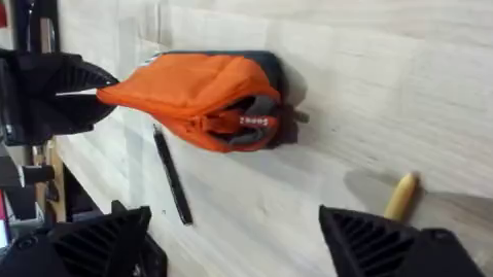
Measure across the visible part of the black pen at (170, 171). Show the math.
Actual span: about 14.1 cm
Edges: (155, 124), (188, 223)
Span in pixels = sqrt((188 - 155)^2 + (223 - 124)^2) = 104 px
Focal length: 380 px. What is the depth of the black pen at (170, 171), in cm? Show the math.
Distance = focal length * actual span / span in pixels = 380 * 14.1 / 104 = 51.5 cm
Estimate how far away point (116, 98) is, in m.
0.352
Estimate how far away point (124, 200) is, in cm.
66.3
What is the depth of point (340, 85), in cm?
26.7
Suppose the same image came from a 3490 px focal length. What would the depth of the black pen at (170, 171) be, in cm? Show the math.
Distance = focal length * actual span / span in pixels = 3490 * 14.1 / 104 = 473.2 cm
